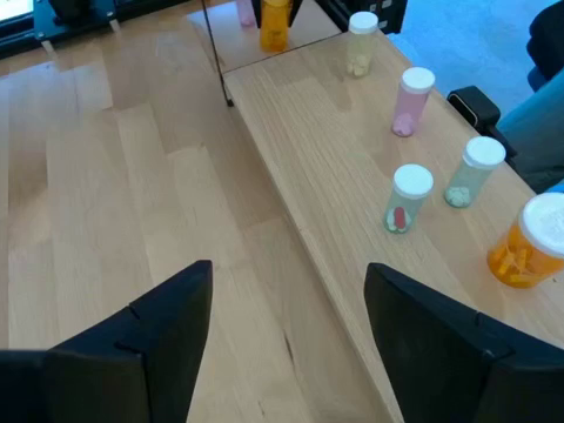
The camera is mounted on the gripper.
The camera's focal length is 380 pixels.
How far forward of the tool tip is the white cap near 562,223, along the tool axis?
Something like 12.0 centimetres.
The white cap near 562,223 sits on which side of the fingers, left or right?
That's right.
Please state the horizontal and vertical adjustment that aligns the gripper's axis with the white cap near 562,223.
Shift 17.8 centimetres right and 2.8 centimetres down.
